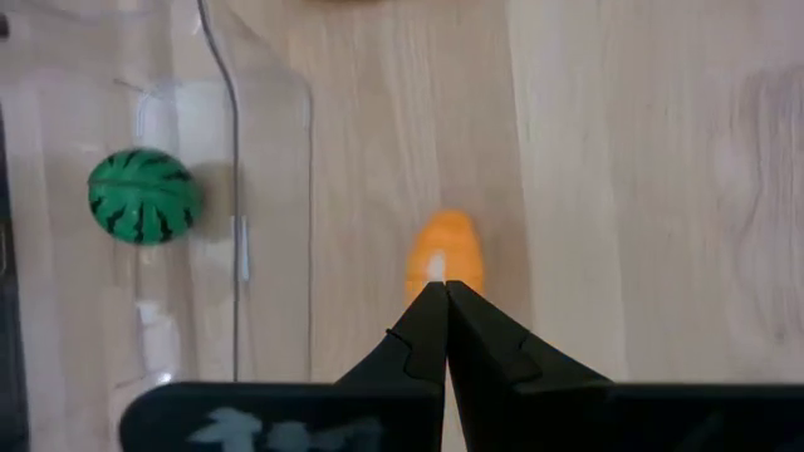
- How far do the arm's fingertips sit from the ball at (143, 187)?
- Approximately 20.5 cm.
